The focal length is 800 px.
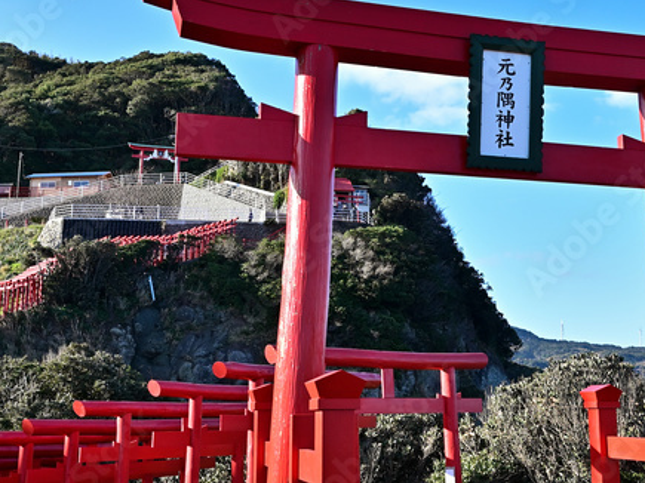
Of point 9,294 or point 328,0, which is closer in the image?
point 328,0

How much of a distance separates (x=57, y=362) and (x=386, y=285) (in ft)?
43.1

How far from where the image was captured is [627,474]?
24.7 feet

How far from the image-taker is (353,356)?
837 cm

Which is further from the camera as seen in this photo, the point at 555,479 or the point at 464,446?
the point at 464,446

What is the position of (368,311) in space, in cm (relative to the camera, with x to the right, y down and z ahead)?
(155, 227, 2581)

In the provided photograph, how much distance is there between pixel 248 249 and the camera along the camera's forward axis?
26.9 m

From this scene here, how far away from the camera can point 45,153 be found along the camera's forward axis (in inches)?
1880

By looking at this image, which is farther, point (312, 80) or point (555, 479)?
point (555, 479)

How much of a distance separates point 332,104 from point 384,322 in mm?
19734

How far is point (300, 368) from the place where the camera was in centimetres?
536

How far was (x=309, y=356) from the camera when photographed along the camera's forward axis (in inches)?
212

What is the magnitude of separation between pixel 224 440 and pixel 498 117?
475 centimetres

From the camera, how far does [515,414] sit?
972 centimetres

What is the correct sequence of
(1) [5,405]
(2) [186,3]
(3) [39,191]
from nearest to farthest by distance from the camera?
1. (2) [186,3]
2. (1) [5,405]
3. (3) [39,191]

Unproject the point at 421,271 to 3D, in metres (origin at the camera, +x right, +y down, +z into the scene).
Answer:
(3.49, 1.05, 27.50)

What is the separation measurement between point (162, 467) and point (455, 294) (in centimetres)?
2132

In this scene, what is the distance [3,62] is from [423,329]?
1889 inches

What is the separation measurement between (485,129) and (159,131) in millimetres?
47288

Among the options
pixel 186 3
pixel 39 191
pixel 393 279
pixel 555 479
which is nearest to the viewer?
pixel 186 3

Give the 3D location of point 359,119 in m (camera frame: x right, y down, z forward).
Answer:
(0.30, -0.92, 6.07)

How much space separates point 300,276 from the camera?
5.47 meters

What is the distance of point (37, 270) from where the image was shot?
2342cm
